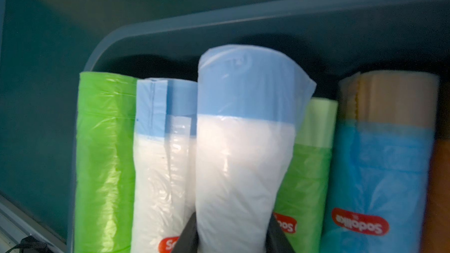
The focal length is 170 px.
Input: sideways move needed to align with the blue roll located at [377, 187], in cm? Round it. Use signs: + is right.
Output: 7
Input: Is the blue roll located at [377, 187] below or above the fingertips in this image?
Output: above
